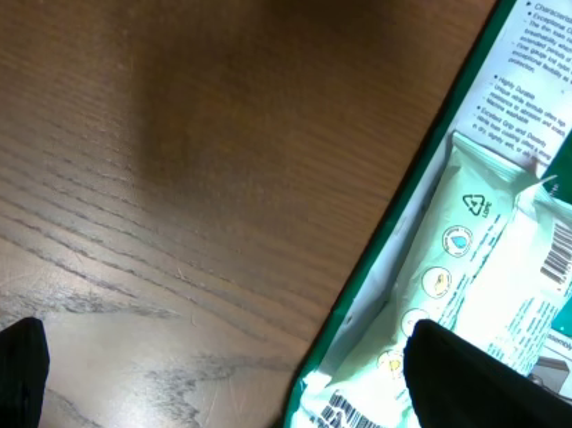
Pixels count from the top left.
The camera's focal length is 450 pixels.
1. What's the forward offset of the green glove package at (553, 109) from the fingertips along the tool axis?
0.122 metres
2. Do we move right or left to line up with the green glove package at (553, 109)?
Right
